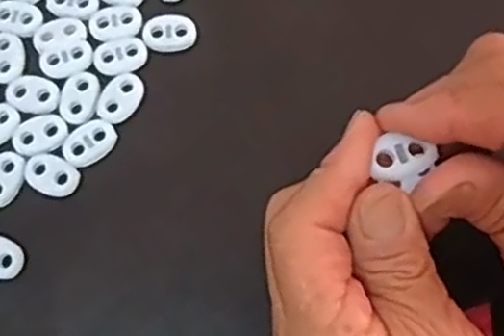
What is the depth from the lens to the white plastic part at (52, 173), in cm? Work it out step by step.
Opposite edges: (24, 176), (81, 176)
Actual size parallel to the image plane ≈ 2.3 cm
Apparent size = 81 − 24 = 57 px
Focal length ≈ 750 px
Depth = focal length × actual size / apparent size = 750 × 2.3 / 57 = 30.3 cm
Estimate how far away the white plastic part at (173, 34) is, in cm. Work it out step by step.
Opposite edges: (141, 34), (197, 34)
Actual size parallel to the image plane ≈ 2.4 cm
Apparent size = 197 − 141 = 56 px
Depth = focal length × actual size / apparent size = 750 × 2.4 / 56 = 32.1 cm
